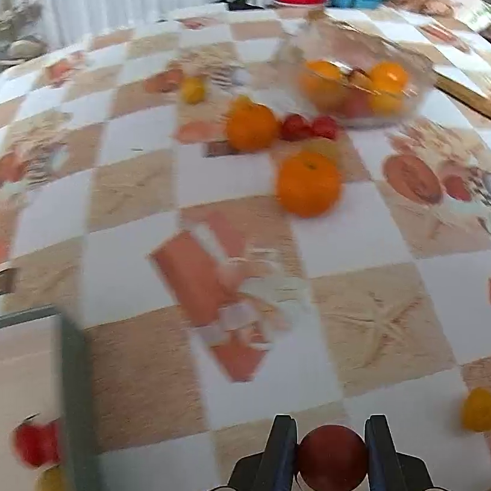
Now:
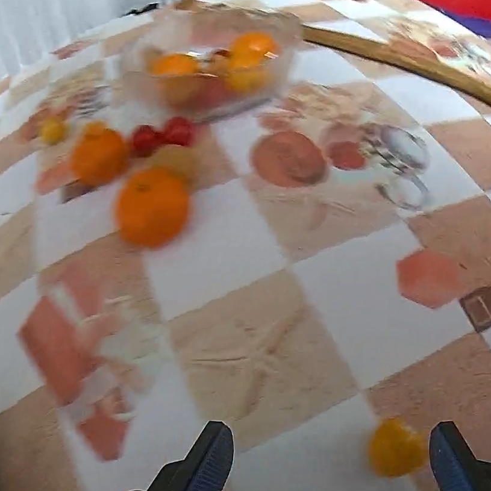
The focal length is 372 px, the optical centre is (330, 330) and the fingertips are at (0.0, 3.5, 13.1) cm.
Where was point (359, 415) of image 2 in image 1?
[454, 382]
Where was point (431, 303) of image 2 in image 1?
out of view
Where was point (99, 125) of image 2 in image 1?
[249, 100]
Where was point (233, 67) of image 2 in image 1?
[377, 88]
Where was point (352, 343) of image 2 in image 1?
[454, 329]
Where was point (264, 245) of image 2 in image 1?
[393, 239]
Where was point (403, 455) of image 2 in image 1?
[488, 416]
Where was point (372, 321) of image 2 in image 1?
[469, 316]
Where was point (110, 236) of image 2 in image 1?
[257, 197]
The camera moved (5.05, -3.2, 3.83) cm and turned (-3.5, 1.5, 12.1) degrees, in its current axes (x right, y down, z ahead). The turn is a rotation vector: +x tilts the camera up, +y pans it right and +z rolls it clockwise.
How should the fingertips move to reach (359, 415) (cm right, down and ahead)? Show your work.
Match in image 1: (454, 382)
Lens distortion: too large to triangulate
Depth ≈ 14.7 cm
Right of the camera = (x − centre x) × depth / focal length = (359 − 330) × 14.7 / 372 = 1.1 cm
Down from the camera = (y − centre y) × depth / focal length = (415 − 330) × 14.7 / 372 = 3.4 cm
Offset = (right, down, depth) − fingertips = (1.1, 3.4, 14.7) − (0.0, 3.5, 13.1) = (1.1, -0.1, 1.6) cm
Would closing now pinch that exact spot? no
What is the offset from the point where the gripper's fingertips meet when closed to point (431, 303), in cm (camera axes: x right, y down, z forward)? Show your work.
Match in image 1: out of view, so can't triangulate
Depth ≈ 16.9 cm
Right of the camera = (x − centre x) × depth / focal length = (431 − 330) × 16.9 / 372 = 4.6 cm
Down from the camera = (y − centre y) × depth / focal length = (303 − 330) × 16.9 / 372 = -1.2 cm
Offset = (right, down, depth) − fingertips = (4.6, -1.2, 16.9) − (0.0, 3.5, 13.1) = (4.6, -4.7, 3.8) cm
Would closing now pinch that exact spot? no
